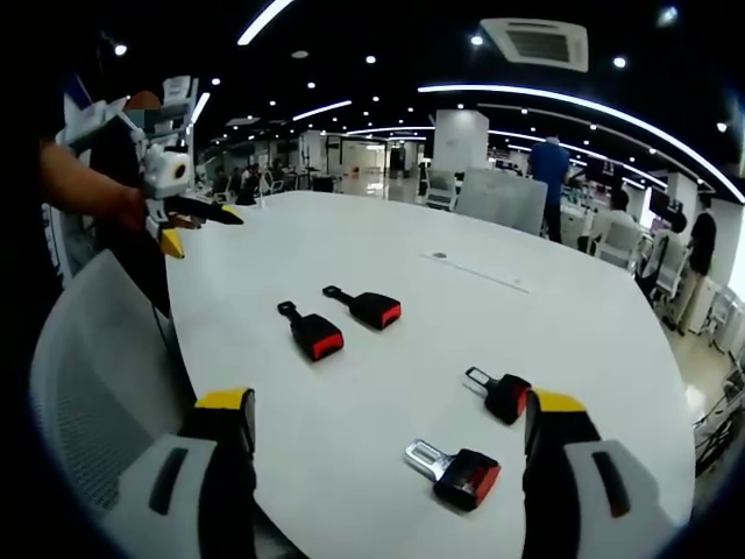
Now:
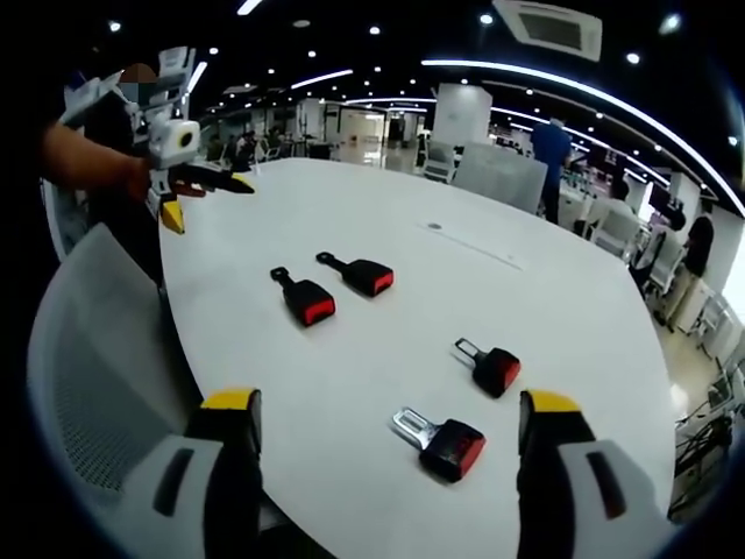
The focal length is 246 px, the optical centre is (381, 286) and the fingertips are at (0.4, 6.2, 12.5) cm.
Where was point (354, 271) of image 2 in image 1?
[361, 305]
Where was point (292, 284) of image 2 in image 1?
[300, 319]
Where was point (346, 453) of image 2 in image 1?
[358, 487]
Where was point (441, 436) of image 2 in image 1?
[455, 466]
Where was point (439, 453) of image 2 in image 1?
[453, 483]
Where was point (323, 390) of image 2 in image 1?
[332, 425]
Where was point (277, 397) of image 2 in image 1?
[286, 432]
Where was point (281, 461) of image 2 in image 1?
[291, 494]
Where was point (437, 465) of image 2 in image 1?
[451, 495]
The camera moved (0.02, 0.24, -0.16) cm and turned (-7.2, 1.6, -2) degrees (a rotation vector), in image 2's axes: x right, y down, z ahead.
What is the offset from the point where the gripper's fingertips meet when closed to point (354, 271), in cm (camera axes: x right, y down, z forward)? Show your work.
Match in image 1: (361, 305)
Lens distortion: small
Without the rotation = (361, 305) rotated by (7.2, -1.6, 2) degrees = (354, 273)
Disparity in y = 273 - 271 = 2 px, too small to triangulate
Depth by eye ≈ 36.4 cm
Right of the camera = (x - centre x) * depth / focal length = (354 - 381) * 36.4 / 246 = -4.0 cm
Down from the camera = (y - centre y) * depth / focal length = (271 - 286) * 36.4 / 246 = -2.2 cm
From the fingertips = (right, down, depth) - fingertips = (-4.0, -2.2, 36.4) - (0.4, 6.2, 12.5) = (-4.4, -8.4, 23.9) cm
Is that point where the fingertips would close? no
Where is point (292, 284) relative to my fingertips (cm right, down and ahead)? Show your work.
Match in image 1: (300, 319)
Lens distortion: small
Without the rotation = (300, 319) rotated by (7.2, -1.6, 2) degrees = (292, 285)
Disparity in y = 285 - 284 = 1 px, too small to triangulate
Depth by eye ≈ 33.0 cm
Right of the camera ≈ -12.4 cm
Down from the camera ≈ -0.2 cm
From the fingertips = (right, down, depth) - fingertips = (-12.4, -0.2, 33.0) - (0.4, 6.2, 12.5) = (-12.8, -6.4, 20.5) cm
Is that point where the fingertips would close? no
